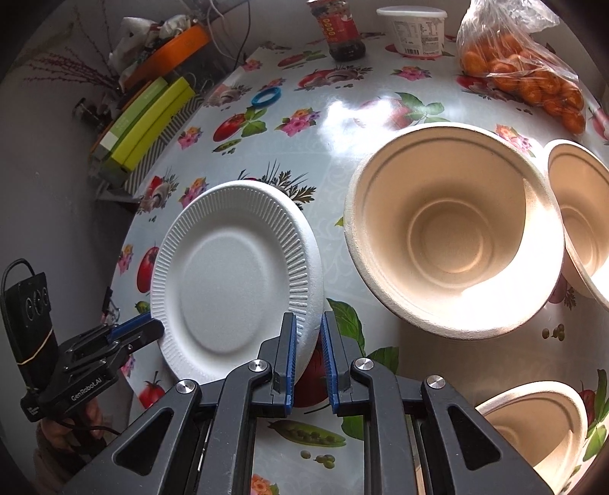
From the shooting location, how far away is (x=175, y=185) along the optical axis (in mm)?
325

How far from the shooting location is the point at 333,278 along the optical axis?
0.547 ft

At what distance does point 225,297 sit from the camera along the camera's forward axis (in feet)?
0.546

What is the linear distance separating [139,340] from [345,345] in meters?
0.172

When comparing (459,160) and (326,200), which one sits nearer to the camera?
(459,160)

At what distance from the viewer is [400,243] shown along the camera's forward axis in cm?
14.6

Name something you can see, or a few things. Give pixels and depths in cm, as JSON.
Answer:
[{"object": "beige bowl", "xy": [453, 229], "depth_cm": 13.8}]

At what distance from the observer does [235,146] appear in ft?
0.956

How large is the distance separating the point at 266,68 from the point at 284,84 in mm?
168

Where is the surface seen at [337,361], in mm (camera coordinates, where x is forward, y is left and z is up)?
(80, -12, -37)

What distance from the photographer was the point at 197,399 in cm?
6.0

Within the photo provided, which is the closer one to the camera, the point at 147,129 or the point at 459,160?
the point at 459,160

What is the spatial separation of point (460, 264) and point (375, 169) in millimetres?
83

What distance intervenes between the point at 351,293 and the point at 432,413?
0.356 feet

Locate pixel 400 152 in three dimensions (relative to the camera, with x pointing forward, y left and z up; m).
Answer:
(0.131, -0.062, 0.069)

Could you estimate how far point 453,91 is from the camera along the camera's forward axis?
187 millimetres

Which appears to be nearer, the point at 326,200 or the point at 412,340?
the point at 412,340

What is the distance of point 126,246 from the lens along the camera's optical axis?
329 millimetres
